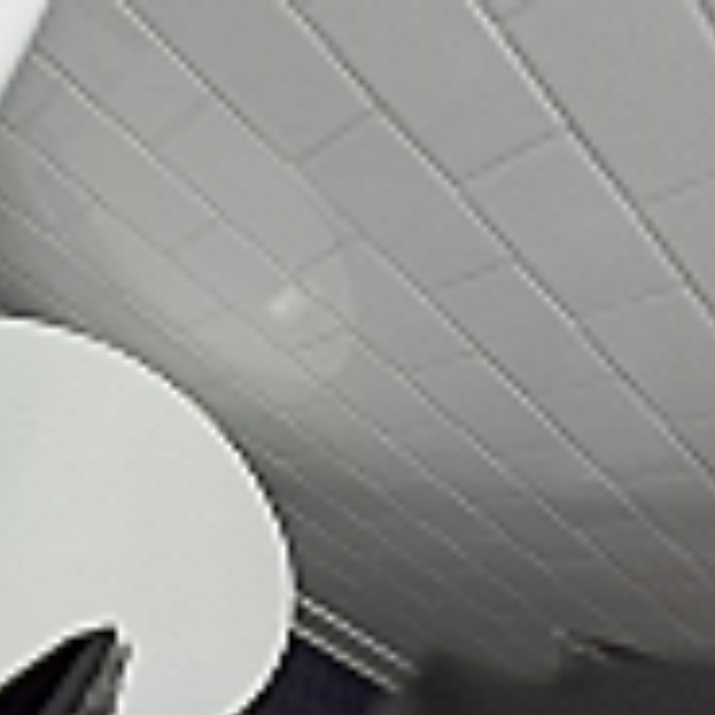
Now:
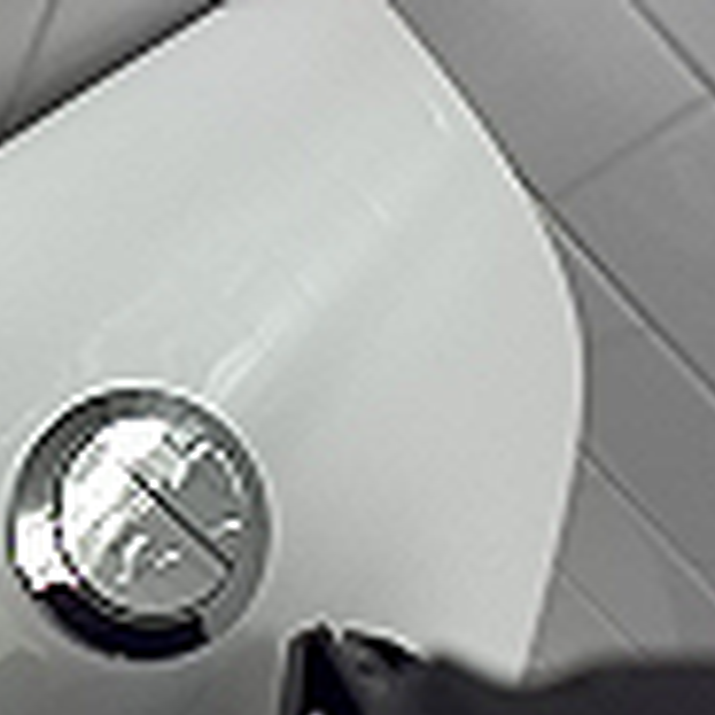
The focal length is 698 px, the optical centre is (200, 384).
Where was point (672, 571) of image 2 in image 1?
[283, 184]
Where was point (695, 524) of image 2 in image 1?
[287, 130]
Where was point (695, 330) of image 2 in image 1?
out of view
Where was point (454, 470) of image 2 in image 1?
out of view
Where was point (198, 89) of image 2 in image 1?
out of view
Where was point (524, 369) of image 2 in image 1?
out of view
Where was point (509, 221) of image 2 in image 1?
out of view
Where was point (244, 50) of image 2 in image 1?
out of view
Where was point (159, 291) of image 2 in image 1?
out of view
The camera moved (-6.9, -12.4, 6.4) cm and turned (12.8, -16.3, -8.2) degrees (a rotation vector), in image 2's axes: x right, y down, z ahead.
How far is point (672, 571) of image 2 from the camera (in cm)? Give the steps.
In image 1: (283, 184)
Lens distortion: small
Corrected for the turn = (283, 184) rotated by (-12.8, 16.3, 8.2) degrees = (509, 365)
Shift in y = 365 - 571 = -206 px
Pixels from centre = 365 - 384 = -19 px
Depth = (focal length * move down - pixels from centre * move ahead) / shift = (698 * (-12.4) - (-19) * 6.4) / (-206) = (-8655.2 - (-121.6)) / (-206) = -8533.6 / (-206) = 41.4 cm
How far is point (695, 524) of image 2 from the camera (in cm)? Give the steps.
In image 1: (287, 130)
Lens distortion: small
Corrected for the turn = (287, 130) rotated by (-12.8, 16.3, 8.2) degrees = (518, 312)
Shift in y = 312 - 524 = -212 px
Pixels from centre = 312 - 384 = -72 px
Depth = (focal length * move down - pixels from centre * move ahead) / shift = (698 * (-12.4) - (-72) * 6.4) / (-212) = (-8655.2 - (-460.8)) / (-212) = -8194.4 / (-212) = 38.7 cm
